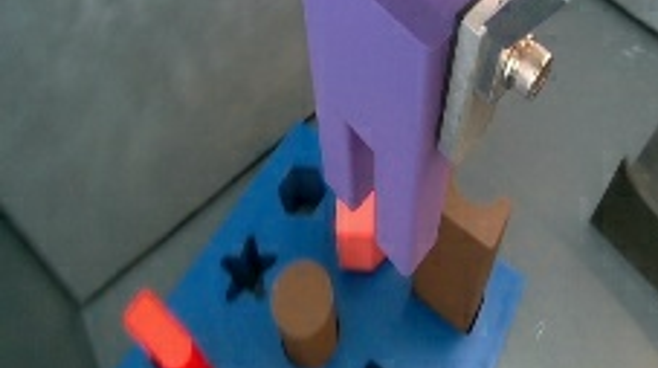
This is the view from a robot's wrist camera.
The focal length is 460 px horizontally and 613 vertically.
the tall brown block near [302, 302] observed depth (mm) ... 297
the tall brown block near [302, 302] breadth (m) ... 0.037
